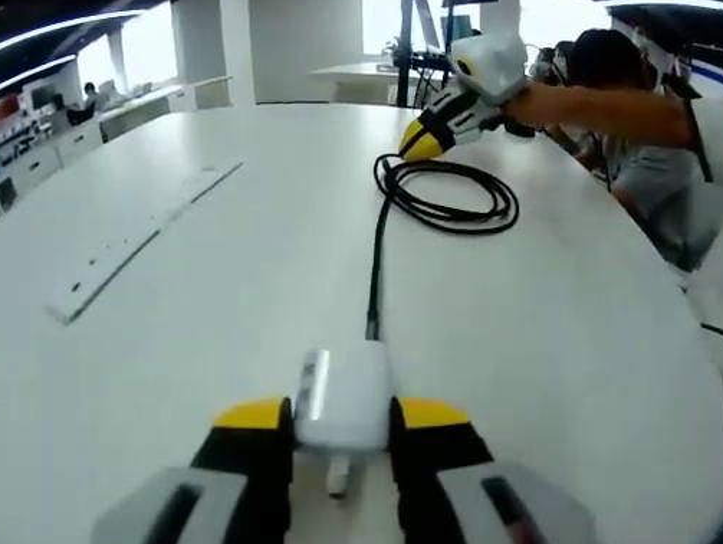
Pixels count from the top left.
From the camera's viewpoint, the closer of the surface at (265, 15) and the white table near (157, 347) is the white table near (157, 347).
In camera coordinates, the surface at (296, 174) has a depth of thirty-three centimetres.
Between the surface at (270, 42) and the surface at (109, 268), the one lying at greater depth is the surface at (270, 42).
Of the pair the surface at (105, 81) and the surface at (204, 402), the one farther out is the surface at (105, 81).
In camera coordinates, the surface at (135, 88) has a depth of three hundred thirty-three centimetres.
